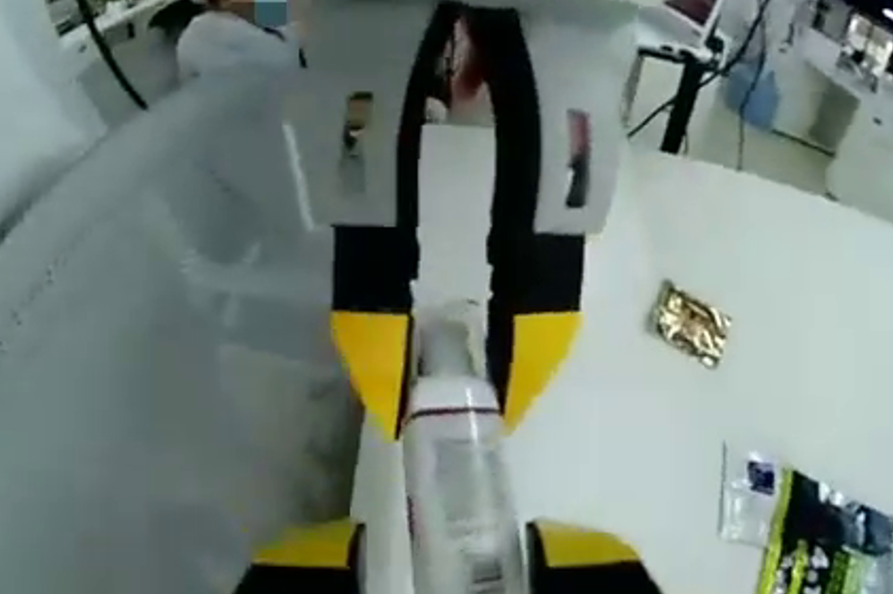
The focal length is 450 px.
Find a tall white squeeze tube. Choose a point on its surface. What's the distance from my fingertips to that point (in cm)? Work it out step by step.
Where the fingertips would meet: at (484, 508), depth ≈ 12.8 cm
Tall white squeeze tube: at (463, 520), depth ≈ 10.7 cm
Forward = object depth − fingertip depth = 10.7 − 12.8 = -2.1 cm
Right of the fingertips ≈ -0.7 cm
Down from the fingertips ≈ -0.6 cm
Distance = √(forward² + right² + down²) = √((-2.1)² + (-0.7)² + (-0.6)²) = 2.3 cm
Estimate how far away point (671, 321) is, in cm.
29.5
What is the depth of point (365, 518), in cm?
20.3
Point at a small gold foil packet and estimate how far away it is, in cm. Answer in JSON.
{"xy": [694, 327], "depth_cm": 29.1}
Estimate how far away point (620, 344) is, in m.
0.28
